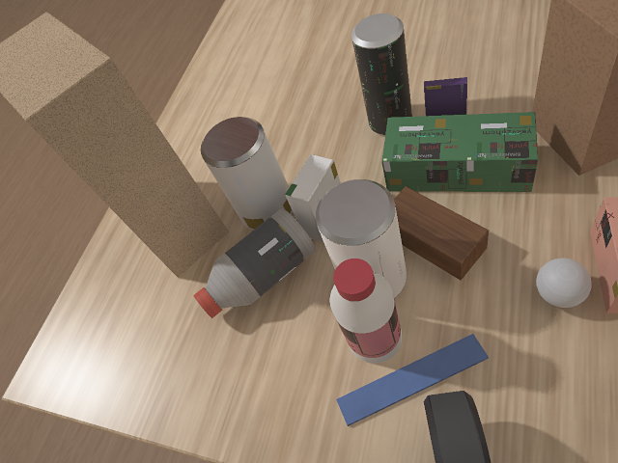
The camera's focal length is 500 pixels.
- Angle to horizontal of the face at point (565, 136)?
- 90 degrees
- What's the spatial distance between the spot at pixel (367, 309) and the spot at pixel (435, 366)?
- 0.107 metres
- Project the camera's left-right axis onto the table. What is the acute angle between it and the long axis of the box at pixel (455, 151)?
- 11 degrees
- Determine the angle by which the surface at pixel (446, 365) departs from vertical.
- 90 degrees
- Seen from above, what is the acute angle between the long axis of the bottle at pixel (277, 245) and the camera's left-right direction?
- 38 degrees
